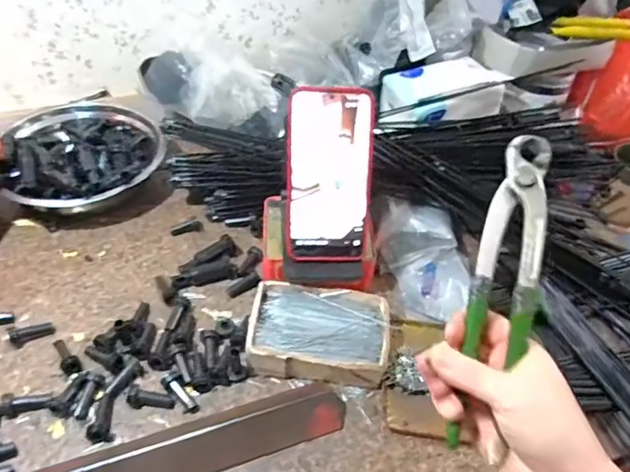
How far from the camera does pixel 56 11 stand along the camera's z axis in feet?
2.136

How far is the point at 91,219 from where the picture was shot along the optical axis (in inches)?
24.68

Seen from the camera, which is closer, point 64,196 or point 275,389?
point 275,389

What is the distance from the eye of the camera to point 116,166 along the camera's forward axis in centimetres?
62.8

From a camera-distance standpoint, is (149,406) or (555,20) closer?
(149,406)

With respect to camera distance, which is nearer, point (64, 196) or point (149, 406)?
point (149, 406)

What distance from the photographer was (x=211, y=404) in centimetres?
46.7

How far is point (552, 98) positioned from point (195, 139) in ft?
1.767

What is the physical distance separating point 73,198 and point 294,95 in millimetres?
283

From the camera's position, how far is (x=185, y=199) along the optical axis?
2.192 feet

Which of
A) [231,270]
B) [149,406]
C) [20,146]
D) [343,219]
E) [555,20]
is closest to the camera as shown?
[149,406]

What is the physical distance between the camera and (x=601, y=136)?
830mm

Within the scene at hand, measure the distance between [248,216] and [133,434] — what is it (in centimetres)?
28.1

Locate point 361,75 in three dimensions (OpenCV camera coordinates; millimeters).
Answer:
(65, -225, 735)

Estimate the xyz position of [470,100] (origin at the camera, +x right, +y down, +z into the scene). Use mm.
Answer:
(208, -181, 703)

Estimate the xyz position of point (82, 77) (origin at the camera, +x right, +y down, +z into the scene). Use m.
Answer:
(-0.314, -0.215, 0.710)

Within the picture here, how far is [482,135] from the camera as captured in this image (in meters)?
0.696

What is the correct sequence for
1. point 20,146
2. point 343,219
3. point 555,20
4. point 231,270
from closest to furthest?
1. point 343,219
2. point 231,270
3. point 20,146
4. point 555,20

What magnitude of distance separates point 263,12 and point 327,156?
371 millimetres

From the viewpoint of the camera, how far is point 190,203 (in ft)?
2.182

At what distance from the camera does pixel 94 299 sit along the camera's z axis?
1.773 feet

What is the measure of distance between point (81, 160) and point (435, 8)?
1.737 feet

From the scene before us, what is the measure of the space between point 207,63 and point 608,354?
546 millimetres
